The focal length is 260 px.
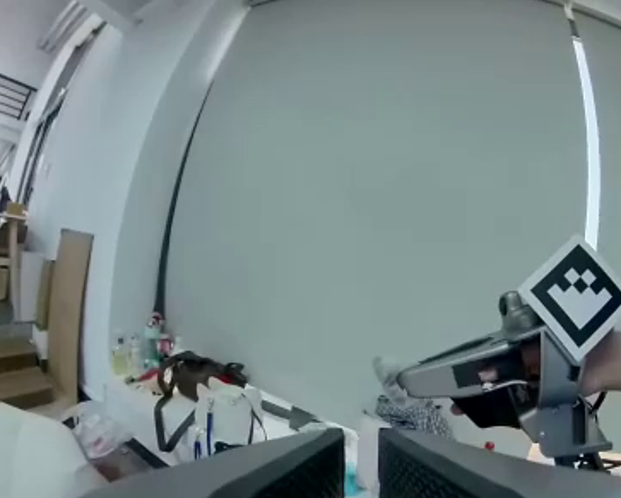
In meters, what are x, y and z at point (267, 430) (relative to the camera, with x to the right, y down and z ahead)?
(-0.191, 0.681, 0.848)

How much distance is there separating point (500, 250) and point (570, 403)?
67.5 centimetres

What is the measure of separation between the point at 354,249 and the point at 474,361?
27.71 inches

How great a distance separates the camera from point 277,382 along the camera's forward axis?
920mm

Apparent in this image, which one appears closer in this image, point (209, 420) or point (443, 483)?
point (443, 483)

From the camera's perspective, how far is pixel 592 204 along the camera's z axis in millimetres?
528

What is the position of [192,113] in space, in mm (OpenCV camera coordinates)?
(-632, -721, 1321)

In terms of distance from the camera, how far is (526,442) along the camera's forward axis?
1.497ft

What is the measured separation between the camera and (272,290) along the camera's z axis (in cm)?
97.9

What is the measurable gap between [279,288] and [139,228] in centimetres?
76.9

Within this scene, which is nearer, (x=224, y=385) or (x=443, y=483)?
(x=443, y=483)

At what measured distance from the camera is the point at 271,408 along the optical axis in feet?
3.169

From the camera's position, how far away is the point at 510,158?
66.9 cm

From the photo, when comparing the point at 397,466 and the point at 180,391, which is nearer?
the point at 397,466

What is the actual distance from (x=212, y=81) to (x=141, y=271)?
1071 mm

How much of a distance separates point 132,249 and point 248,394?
34.52 inches

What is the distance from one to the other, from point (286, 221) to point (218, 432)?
79.2 centimetres

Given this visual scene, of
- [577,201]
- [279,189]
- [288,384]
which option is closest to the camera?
[577,201]

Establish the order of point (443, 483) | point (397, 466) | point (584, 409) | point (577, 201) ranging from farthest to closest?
1. point (577, 201)
2. point (584, 409)
3. point (397, 466)
4. point (443, 483)

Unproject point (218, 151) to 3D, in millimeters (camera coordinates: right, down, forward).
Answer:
(-442, -467, 1234)

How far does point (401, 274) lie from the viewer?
2.526 ft

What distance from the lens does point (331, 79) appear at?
1.014 meters

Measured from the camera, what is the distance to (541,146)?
0.627 m
